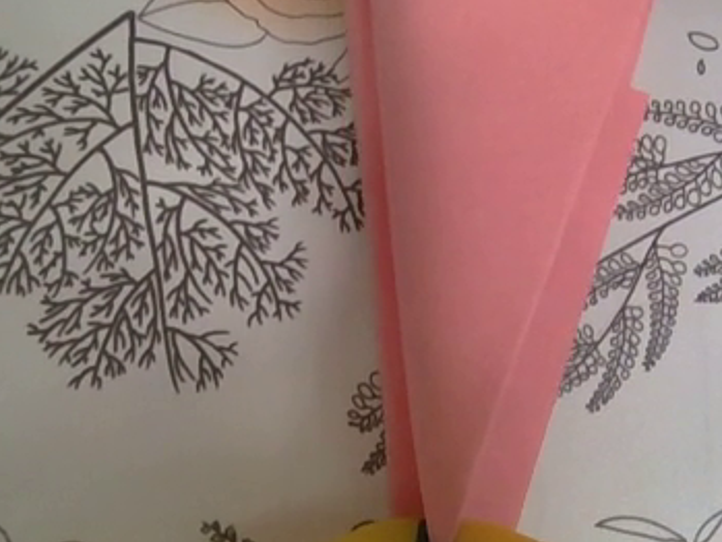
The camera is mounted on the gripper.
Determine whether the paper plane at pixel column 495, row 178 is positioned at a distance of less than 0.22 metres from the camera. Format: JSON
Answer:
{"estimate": true}
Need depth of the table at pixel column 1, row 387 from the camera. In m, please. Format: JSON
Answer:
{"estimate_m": 0.096}
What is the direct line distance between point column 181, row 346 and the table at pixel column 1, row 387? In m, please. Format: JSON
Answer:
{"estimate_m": 0.021}
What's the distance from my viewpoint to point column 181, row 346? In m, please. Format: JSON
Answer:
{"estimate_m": 0.098}
